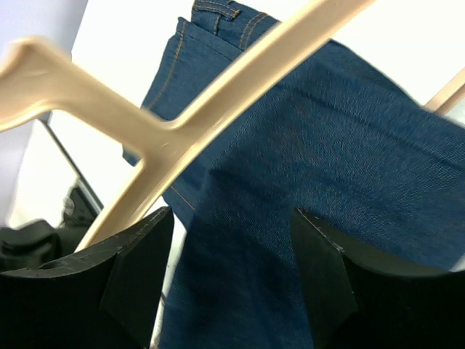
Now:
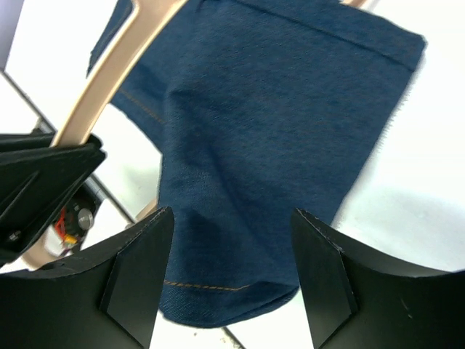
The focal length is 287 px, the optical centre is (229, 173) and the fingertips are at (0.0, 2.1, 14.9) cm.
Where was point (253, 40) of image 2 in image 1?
[311, 135]
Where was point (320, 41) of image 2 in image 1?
[391, 148]
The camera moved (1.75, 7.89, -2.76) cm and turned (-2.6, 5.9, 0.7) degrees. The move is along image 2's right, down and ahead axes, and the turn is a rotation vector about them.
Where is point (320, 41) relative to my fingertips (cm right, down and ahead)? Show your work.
Same point in image 1: (391, 148)
Lens distortion: small
Corrected for the turn = (391, 148) rotated by (2.6, -5.9, -0.7) degrees = (354, 135)
Shift in y = 135 - 41 = 94 px
Pixels from centre = 135 - 173 = -38 px
Depth = (focal length * move down - pixels from centre * move ahead) / shift = (287 * 7.89 - (-38) * (-2.76)) / 94 = (2264.43 - 104.88) / 94 = 2159.55 / 94 = 23.0 cm
Right of the camera = (x - centre x) * depth / focal length = (320 - 229) * 23.0 / 287 = 7.3 cm
Down from the camera = (y - centre y) * depth / focal length = (41 - 173) * 23.0 / 287 = -10.6 cm
Offset = (right, down, depth) - fingertips = (7.3, -10.6, 23.0) - (0.0, 2.1, 14.9) = (7.3, -12.7, 8.1) cm
Would the fingertips close on that exact spot? no
